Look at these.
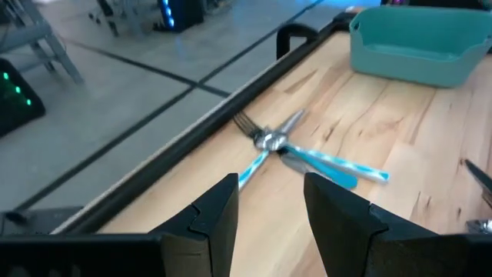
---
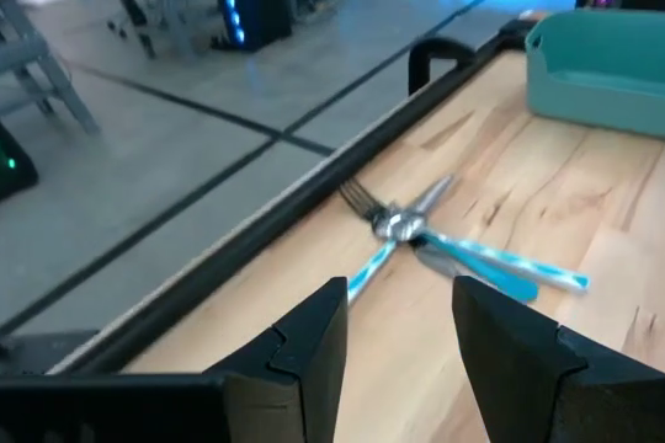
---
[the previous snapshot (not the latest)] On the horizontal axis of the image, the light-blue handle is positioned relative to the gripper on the right.
